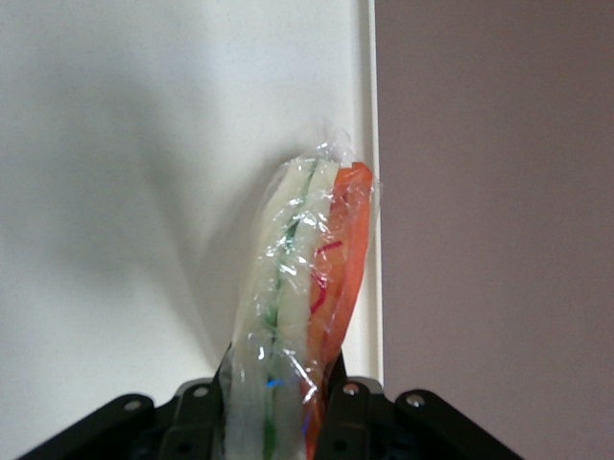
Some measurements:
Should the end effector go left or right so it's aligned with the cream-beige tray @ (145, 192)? Left, that's it.
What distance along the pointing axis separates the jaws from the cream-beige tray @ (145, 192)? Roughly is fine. 4 centimetres ahead.
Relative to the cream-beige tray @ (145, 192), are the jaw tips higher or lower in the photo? The jaw tips are lower in the photo.
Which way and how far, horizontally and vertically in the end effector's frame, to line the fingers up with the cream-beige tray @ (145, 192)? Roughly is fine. The gripper should go 8 centimetres left and 7 centimetres up.
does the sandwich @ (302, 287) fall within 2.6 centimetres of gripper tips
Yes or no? No.
